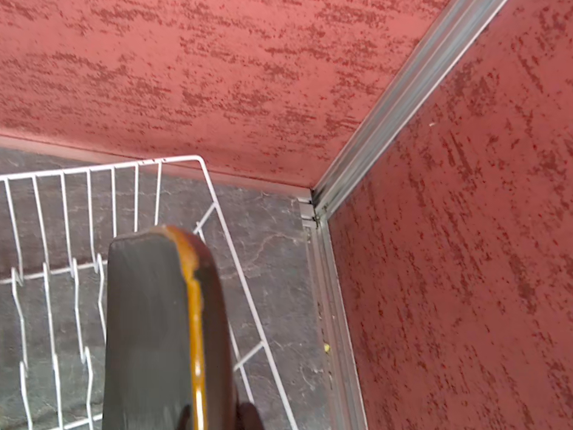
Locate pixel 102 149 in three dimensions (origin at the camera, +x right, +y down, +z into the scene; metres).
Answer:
(-0.263, -0.088, 0.547)

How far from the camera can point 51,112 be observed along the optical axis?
0.48 meters

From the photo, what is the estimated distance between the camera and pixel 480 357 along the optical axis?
419 mm

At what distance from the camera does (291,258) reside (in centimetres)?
57.6

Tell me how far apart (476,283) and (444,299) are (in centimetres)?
4.1

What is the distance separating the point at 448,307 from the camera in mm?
459

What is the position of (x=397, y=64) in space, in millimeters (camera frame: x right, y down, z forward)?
(128, -171, 520)

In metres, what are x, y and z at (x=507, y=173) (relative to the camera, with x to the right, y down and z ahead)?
(0.195, -0.037, 0.416)

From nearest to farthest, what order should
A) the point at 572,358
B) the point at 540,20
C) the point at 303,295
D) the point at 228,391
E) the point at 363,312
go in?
the point at 228,391 < the point at 572,358 < the point at 540,20 < the point at 303,295 < the point at 363,312

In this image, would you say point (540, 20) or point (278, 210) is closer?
point (540, 20)

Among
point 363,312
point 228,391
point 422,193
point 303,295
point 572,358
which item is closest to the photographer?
point 228,391

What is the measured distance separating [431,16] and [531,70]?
123 mm

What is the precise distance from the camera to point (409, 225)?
1.721 feet

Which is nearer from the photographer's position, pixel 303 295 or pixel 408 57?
pixel 408 57

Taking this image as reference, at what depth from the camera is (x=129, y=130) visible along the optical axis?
0.53 metres

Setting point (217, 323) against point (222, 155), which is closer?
point (217, 323)

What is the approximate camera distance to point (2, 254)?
41.4cm

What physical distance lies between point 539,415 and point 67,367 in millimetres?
414

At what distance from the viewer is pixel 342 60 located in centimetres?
49.9

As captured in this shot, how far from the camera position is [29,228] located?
442 mm

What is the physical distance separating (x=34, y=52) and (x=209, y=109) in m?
0.21

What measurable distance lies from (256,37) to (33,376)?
40.5cm

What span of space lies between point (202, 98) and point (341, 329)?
14.07 inches
